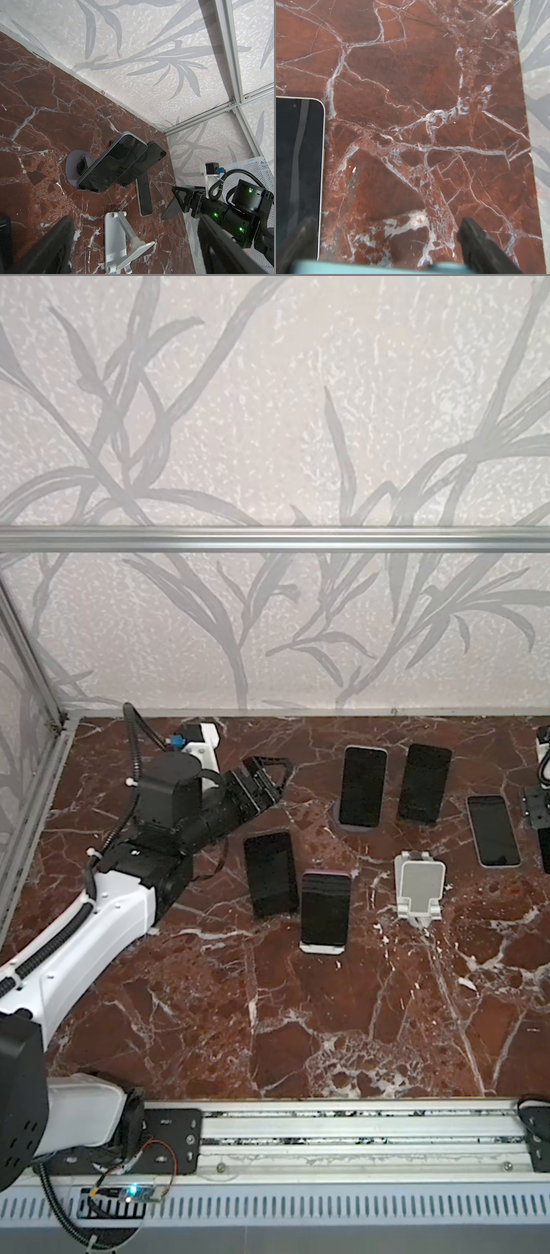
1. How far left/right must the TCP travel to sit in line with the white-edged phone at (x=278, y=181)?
left: 3.7 inches
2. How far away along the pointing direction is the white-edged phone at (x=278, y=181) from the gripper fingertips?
roughly 2.7 inches
